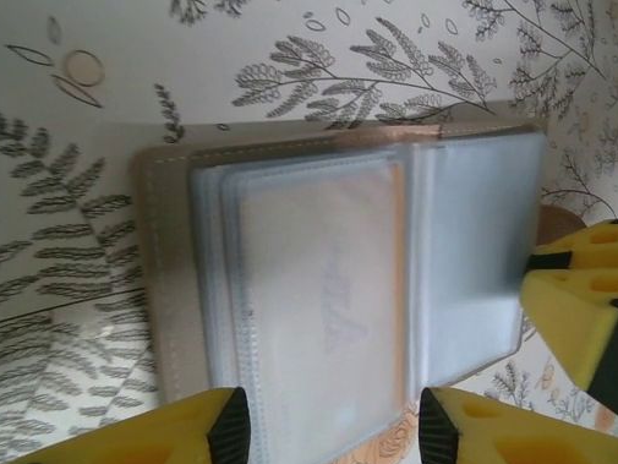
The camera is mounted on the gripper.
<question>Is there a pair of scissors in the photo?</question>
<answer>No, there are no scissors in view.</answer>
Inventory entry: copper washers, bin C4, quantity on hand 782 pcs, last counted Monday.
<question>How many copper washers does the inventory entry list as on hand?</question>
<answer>782 pcs</answer>
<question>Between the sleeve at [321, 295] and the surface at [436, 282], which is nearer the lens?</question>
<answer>The sleeve at [321, 295].</answer>
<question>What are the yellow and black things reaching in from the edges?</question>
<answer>The gripper's fingers</answer>
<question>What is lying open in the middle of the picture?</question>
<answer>A holder with clear plastic sleeves</answer>
